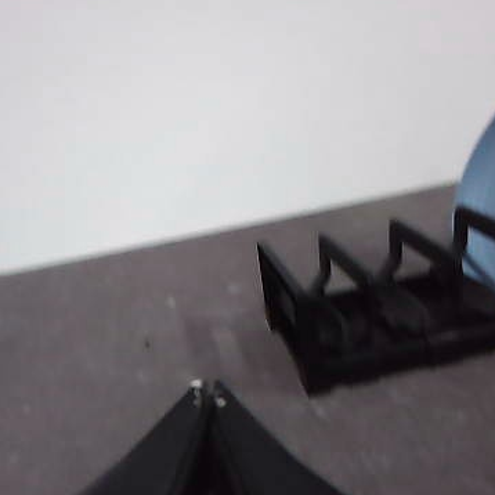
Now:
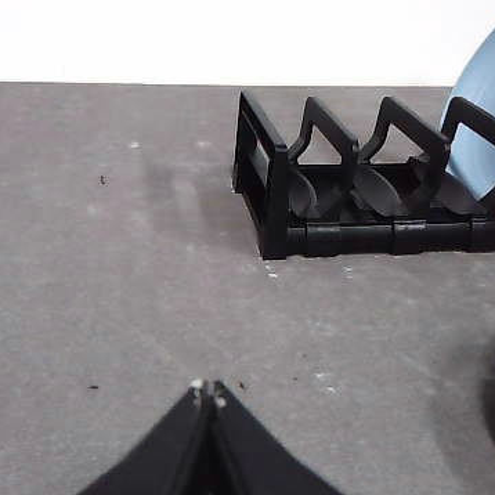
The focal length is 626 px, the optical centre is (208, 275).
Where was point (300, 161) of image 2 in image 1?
[326, 292]
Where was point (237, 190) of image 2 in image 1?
[272, 328]
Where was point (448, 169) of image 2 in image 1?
[469, 272]
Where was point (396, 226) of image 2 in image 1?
[429, 340]
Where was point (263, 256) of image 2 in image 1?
[308, 393]
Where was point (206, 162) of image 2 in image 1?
[240, 306]
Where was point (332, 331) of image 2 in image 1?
[387, 461]
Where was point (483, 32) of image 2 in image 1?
[477, 128]
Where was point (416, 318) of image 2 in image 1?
[469, 432]
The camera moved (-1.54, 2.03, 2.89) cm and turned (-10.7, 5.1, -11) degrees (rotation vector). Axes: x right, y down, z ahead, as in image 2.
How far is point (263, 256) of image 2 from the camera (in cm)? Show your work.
In image 1: (308, 393)
Lens distortion: small
With the camera's turn undone = (308, 393) rotated by (10.7, -5.1, 11) degrees = (238, 286)
Disparity in y = 286 − 256 = 30 px
Pixels from centre = 286 − 275 = 11 px
Depth = (focal length × move down − pixels from centre × move ahead) ÷ disparity = (626 × 2.03 − 11 × 2.89) ÷ 30 = (1270.78 − 31.79) ÷ 30 = 1238.99 ÷ 30 = 41.3 cm
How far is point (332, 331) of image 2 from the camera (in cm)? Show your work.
In image 1: (387, 461)
Lens distortion: small
With the camera's turn undone = (387, 461) rotated by (10.7, -5.1, 11) degrees = (297, 361)
Disparity in x = 297 − 332 = -35 px
Pixels from centre = 297 − 208 = 89 px
Depth = (focal length × move right − pixels from centre × move ahead) ÷ disparity = (626 × (-1.54) − 89 × 2.89) ÷ (-35) = (-964.04 − 257.21) ÷ (-35) = -1221.25 ÷ (-35) = 34.9 cm
